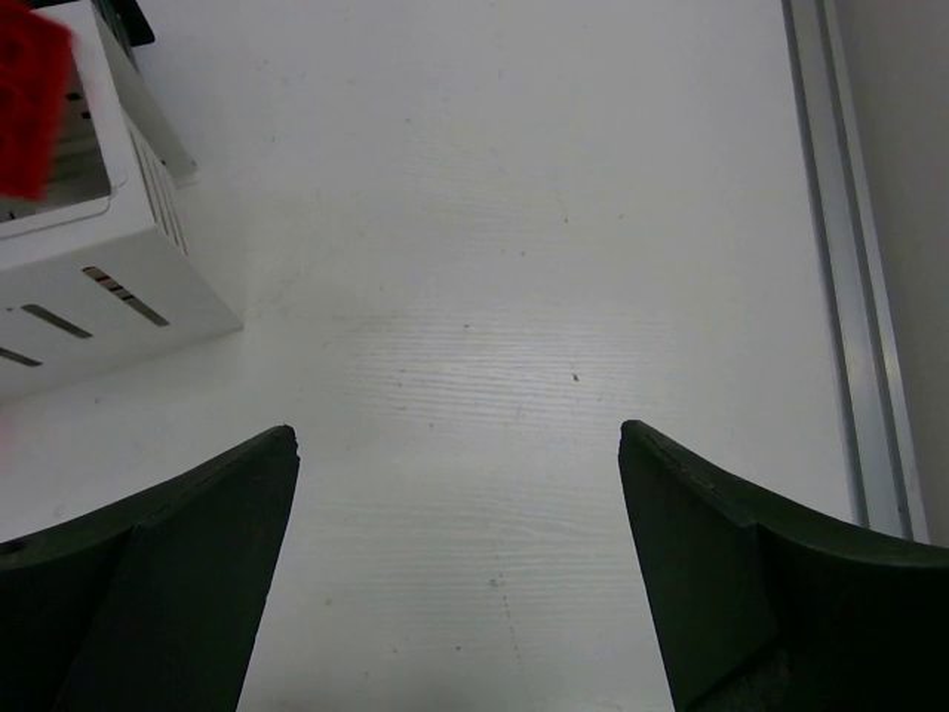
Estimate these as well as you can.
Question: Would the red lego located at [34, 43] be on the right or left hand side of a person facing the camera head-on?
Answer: right

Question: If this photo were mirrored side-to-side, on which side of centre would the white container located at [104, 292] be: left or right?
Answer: right

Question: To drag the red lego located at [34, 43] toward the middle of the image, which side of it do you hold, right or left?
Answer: right

